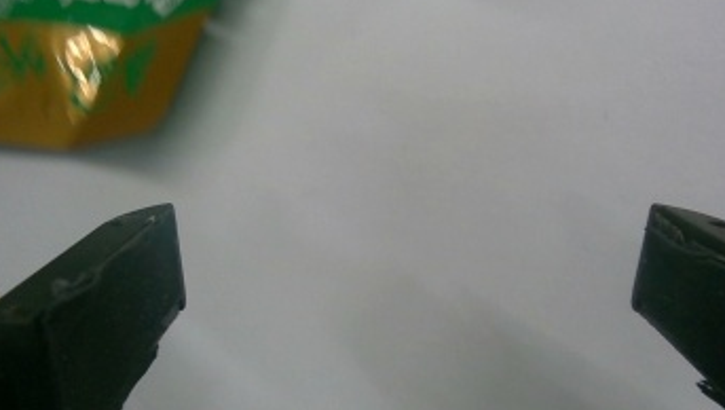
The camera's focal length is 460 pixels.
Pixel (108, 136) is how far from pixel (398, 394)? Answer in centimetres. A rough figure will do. 13 centimeters.
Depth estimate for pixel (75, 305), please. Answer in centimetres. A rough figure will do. 6 centimeters.
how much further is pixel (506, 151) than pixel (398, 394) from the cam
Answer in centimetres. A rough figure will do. 3 centimeters.
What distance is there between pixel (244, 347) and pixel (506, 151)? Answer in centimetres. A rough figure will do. 11 centimeters.
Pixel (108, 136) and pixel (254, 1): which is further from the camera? Pixel (254, 1).
